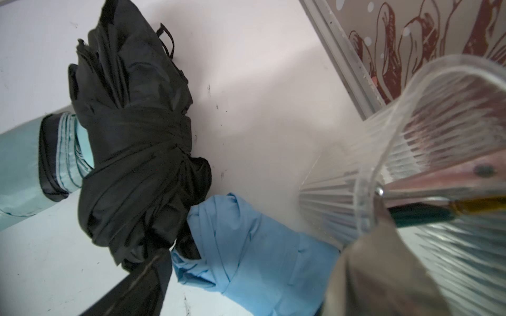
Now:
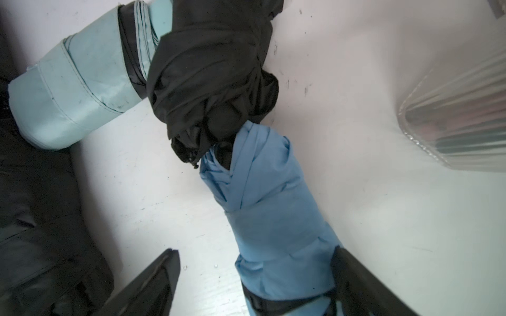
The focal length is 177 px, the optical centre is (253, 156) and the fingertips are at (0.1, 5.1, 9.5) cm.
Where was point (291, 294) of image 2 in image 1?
out of view
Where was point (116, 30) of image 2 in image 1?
[34, 143]
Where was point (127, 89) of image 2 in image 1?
[39, 199]
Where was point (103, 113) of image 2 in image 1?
[8, 220]
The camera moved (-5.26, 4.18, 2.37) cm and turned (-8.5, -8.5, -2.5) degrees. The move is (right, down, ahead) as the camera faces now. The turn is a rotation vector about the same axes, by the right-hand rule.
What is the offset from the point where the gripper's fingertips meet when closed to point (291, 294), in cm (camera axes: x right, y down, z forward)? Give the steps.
Match in image 1: out of view, so can't triangulate
Estimated depth ≈ 9.2 cm
Right of the camera ≈ 1.9 cm
Down from the camera ≈ 6.7 cm
From the fingertips = (right, down, depth) - fingertips = (1.9, 6.7, 9.2) - (0.1, 5.1, 9.5) = (1.8, 1.6, -0.3) cm
Would the fingertips close on that exact spot? maybe
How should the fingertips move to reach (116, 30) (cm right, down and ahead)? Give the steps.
Match in image 1: (34, 143)
Lens distortion: small, but non-square pixels can throw off triangulation
Estimated depth ≈ 13.9 cm
Right of the camera ≈ -10.8 cm
Down from the camera ≈ -9.2 cm
From the fingertips = (right, down, depth) - fingertips = (-10.8, -9.2, 13.9) - (0.1, 5.1, 9.5) = (-10.9, -14.3, 4.4) cm
Would the fingertips close on that exact spot? no
